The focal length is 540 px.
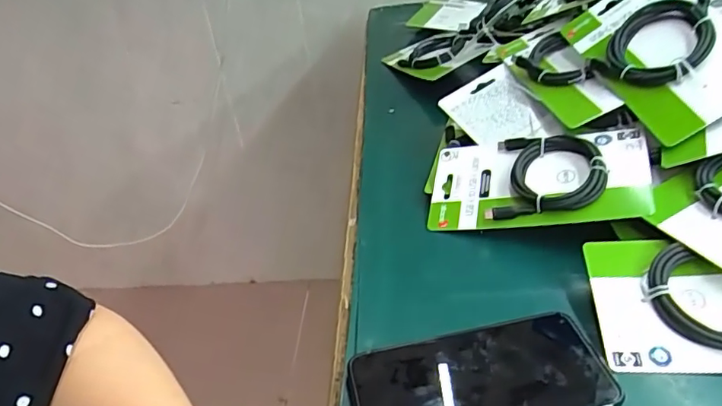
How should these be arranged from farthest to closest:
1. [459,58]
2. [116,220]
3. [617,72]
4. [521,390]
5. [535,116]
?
[116,220]
[459,58]
[535,116]
[617,72]
[521,390]

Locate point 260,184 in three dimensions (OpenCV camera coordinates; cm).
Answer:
(-26.6, -4.9, 143.8)

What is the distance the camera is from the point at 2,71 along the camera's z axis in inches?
60.43

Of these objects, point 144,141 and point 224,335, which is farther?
point 224,335

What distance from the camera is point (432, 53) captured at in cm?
79.3

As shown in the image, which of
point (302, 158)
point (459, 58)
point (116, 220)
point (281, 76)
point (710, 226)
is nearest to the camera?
point (710, 226)

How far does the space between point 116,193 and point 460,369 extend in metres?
1.387

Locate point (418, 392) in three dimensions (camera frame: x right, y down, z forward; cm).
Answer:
(3.5, 11.7, 33.6)

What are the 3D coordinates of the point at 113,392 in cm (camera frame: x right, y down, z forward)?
(-12.4, 9.5, 27.2)

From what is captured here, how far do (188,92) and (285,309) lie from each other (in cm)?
66.9

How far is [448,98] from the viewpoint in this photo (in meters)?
0.599

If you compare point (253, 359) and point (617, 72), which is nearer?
point (617, 72)

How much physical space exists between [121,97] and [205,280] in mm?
548

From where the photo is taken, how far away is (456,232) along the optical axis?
481mm

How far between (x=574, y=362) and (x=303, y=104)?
98.3cm

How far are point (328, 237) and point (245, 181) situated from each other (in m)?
0.276

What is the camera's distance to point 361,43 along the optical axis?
1.007 metres

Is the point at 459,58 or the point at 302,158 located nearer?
the point at 459,58

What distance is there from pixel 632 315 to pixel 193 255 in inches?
52.27

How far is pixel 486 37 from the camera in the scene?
2.380 feet

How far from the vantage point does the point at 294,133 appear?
4.311 feet

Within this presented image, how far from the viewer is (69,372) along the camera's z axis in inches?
10.90

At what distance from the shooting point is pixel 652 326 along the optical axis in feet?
1.193
